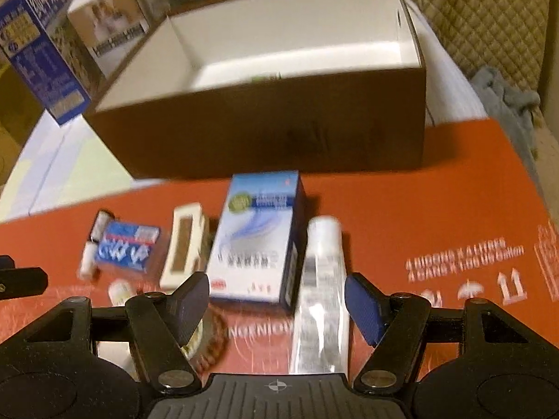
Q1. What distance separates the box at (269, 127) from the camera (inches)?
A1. The box at (269, 127) sits about 11.9 inches away.

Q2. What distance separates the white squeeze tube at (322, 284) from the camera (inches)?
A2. The white squeeze tube at (322, 284) sits about 10.2 inches away.

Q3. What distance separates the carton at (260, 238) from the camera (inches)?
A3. The carton at (260, 238) sits about 10.7 inches away.

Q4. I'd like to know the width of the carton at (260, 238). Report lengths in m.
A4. Looks like 0.072 meters.

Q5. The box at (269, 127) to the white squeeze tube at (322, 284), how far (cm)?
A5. The distance is about 14.2 centimeters.

